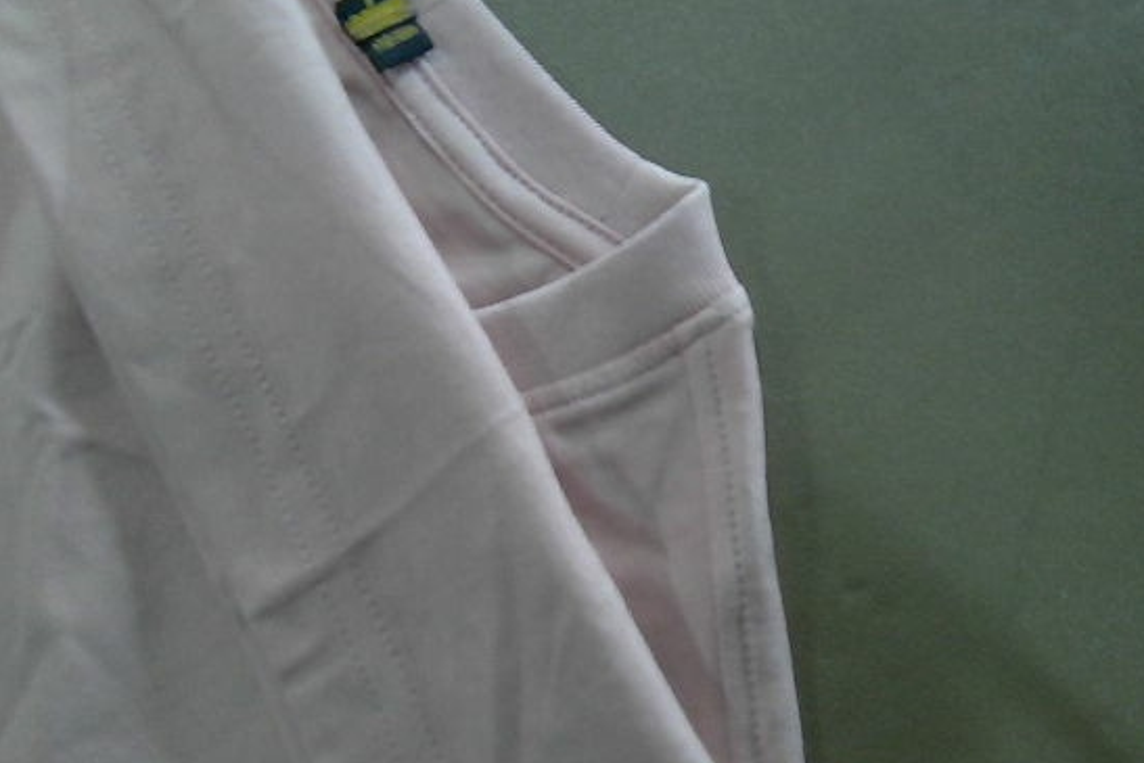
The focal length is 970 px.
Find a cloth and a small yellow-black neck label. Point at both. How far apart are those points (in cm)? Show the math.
Cloth: at (375, 623), depth ≈ 15.7 cm
Small yellow-black neck label: at (375, 13), depth ≈ 17.4 cm
Difference across the image ≈ 10.7 cm
Depth difference = 17.4 − 15.7 = 1.7 cm
Total distance = √(difference across the image² + depth difference²) = √(10.7² + 1.7²) = 10.8 cm
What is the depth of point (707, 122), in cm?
17.3
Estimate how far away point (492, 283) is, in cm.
16.9
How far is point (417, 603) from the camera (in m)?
0.157
